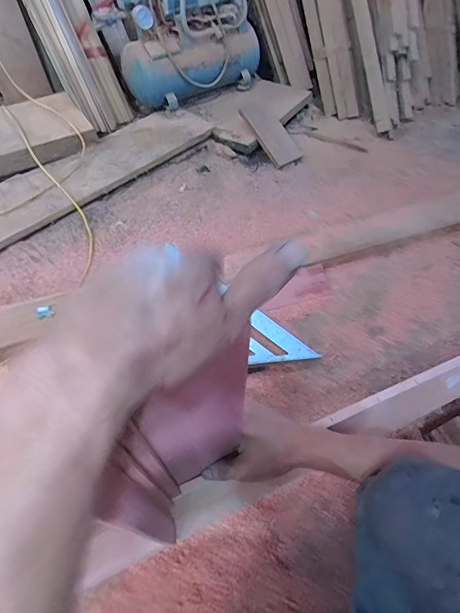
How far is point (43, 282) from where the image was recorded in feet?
3.017

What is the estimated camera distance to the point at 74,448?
0.157 metres

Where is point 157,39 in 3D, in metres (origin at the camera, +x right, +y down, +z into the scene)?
(-0.214, -0.797, 1.115)

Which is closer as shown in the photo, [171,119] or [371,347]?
[371,347]

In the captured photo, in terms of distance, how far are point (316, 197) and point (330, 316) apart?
0.402m

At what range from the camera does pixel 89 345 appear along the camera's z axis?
17.3 cm

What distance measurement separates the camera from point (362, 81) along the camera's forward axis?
3.969 ft

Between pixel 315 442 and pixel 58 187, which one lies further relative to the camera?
pixel 58 187

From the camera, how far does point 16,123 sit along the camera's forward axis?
111.9cm

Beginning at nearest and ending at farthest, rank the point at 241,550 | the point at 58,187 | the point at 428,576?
the point at 428,576 → the point at 241,550 → the point at 58,187

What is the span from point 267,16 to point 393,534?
1.480 metres

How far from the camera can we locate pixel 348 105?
50.10 inches

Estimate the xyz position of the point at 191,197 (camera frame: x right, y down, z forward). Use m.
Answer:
(-0.104, -0.309, 1.063)

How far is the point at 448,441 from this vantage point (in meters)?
0.639

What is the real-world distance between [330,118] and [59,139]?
884 mm

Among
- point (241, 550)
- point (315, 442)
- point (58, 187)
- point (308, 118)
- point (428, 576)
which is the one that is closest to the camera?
point (428, 576)

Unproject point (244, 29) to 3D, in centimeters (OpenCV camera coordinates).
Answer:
(5.0, -92.3, 122.0)

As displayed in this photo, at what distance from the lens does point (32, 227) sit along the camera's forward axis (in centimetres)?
98.5

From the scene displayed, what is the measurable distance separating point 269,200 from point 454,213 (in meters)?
0.511

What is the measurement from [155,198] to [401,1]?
985 mm

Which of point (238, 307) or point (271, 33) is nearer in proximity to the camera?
point (238, 307)

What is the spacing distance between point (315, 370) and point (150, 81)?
973 mm

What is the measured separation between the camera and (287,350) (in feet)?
2.547
